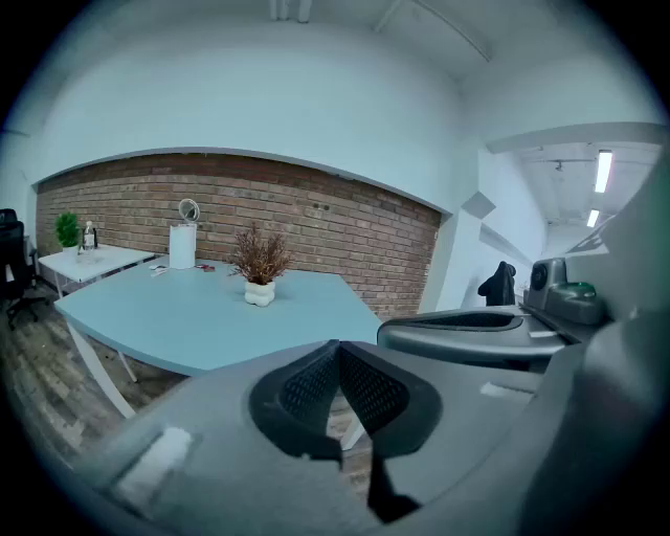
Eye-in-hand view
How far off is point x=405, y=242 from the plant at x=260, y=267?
112.8 cm.
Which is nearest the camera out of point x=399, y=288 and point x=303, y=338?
Point x=303, y=338.
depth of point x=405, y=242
122.4 cm.
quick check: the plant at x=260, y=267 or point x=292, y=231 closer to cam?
The plant at x=260, y=267.
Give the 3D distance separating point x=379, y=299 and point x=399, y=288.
21.1 cm.
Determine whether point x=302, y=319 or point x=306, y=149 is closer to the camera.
Point x=302, y=319.
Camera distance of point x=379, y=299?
127.8 cm.
